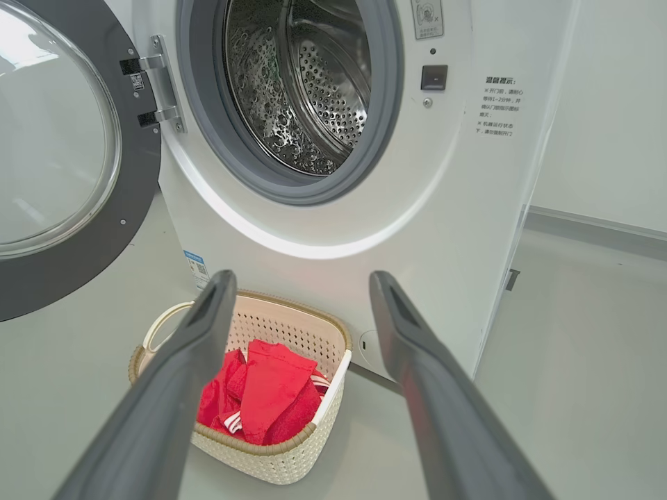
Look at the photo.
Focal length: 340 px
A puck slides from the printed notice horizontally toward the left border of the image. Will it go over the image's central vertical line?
yes
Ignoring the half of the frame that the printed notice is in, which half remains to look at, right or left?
left
